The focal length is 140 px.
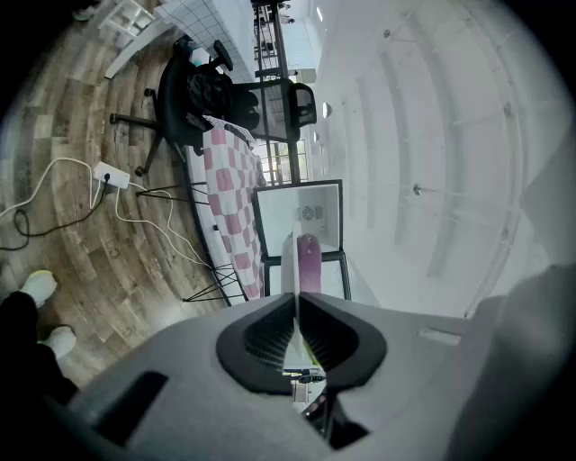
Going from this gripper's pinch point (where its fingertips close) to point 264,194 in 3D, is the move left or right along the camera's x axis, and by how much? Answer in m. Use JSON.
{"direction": "left", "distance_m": 0.150}

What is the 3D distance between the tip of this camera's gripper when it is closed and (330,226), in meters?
0.819

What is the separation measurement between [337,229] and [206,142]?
2.542ft

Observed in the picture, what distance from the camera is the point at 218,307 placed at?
139.9cm

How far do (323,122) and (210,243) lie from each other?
190.42 inches

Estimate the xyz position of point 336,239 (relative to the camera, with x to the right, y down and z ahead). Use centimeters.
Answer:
(28.3, 6.5, 81.5)

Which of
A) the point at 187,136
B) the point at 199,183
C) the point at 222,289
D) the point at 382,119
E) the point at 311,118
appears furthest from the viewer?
the point at 382,119

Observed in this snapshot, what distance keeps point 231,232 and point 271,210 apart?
0.445 meters

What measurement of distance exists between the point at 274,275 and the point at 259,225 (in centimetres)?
30.0

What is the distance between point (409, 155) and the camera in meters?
2.352

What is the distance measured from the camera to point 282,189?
27.78 inches

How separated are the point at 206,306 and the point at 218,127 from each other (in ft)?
5.220

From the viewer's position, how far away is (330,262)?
0.749 metres

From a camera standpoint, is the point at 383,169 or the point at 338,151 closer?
the point at 383,169

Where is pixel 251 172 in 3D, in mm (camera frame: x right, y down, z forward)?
(-233, -343, 765)

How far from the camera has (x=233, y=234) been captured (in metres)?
0.563

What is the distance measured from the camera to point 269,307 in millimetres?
83

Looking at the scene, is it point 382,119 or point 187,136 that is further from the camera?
point 382,119

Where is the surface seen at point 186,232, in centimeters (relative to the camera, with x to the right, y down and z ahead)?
(-97.5, 3.1, 109.9)

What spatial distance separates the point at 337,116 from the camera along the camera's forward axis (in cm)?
361.9

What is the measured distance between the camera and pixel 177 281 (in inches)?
36.31

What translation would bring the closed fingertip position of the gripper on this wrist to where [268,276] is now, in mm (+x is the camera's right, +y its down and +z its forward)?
(-129, 212, 621)

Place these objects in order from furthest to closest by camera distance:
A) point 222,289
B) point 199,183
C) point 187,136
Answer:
point 222,289, point 199,183, point 187,136

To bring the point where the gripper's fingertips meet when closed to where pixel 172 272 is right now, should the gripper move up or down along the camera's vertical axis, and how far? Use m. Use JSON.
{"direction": "down", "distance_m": 0.300}

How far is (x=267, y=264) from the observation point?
80.2cm

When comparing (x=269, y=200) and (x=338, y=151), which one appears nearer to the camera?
(x=269, y=200)

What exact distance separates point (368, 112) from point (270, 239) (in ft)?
16.052
